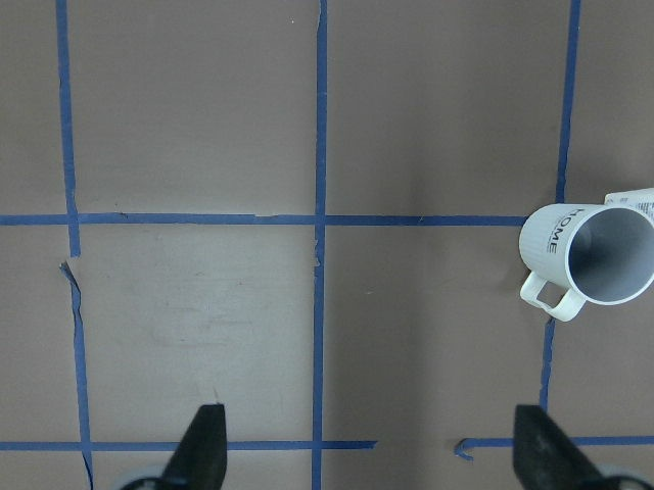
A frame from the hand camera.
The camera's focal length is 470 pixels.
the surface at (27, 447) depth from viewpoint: 0.486 meters
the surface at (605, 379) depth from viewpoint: 0.501 meters
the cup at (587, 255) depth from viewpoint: 0.471 meters
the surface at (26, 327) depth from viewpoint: 0.468 meters
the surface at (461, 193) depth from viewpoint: 0.467 meters
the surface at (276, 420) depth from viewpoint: 0.492 meters
